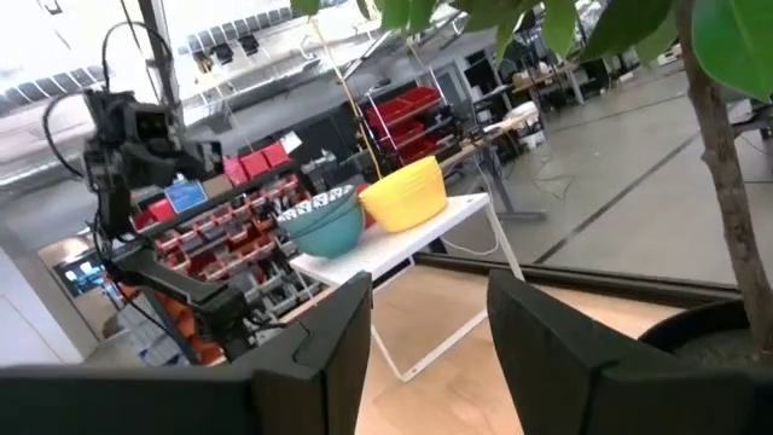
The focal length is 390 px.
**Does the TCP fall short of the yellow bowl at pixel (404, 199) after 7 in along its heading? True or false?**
True.

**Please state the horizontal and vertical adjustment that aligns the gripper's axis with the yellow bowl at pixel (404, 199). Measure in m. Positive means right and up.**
[+0.008, -0.095]

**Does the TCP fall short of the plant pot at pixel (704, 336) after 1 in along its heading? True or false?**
True.

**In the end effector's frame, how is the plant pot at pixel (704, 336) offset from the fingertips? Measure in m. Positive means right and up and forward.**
[+0.160, -0.077, +0.078]

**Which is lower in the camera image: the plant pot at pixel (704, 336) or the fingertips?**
The plant pot at pixel (704, 336).

